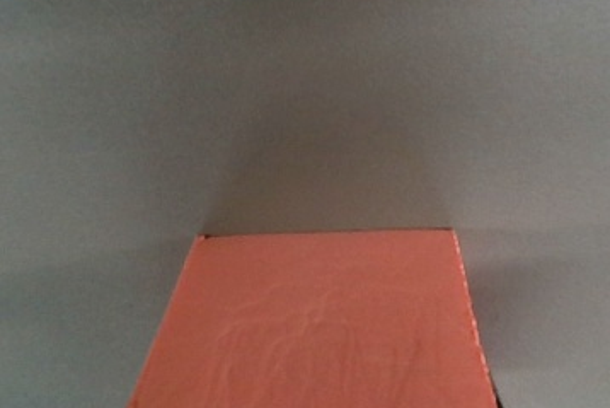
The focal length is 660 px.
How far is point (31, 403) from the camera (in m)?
0.178
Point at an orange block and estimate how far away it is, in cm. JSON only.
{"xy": [312, 407], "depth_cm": 11.0}
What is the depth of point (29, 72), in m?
0.142
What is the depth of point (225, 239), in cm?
15.8
